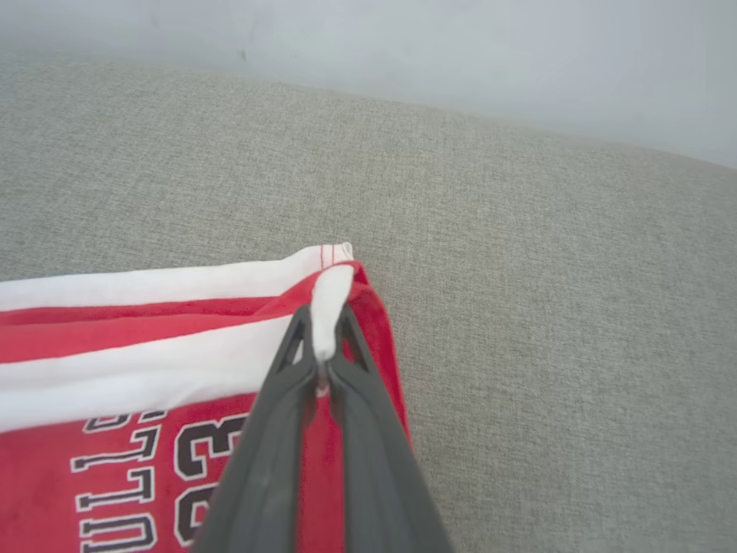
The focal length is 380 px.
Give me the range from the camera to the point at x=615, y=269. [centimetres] I'd estimate 20.1 centimetres.
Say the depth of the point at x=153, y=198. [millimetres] The depth is 182 millimetres.
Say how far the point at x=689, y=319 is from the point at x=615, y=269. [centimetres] I get 4.2 centimetres.
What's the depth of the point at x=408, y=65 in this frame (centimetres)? It's roughly 38.6 centimetres from the lens.
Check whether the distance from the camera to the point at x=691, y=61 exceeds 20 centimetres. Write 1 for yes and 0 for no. 1
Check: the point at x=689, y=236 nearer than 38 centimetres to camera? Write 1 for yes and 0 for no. 1
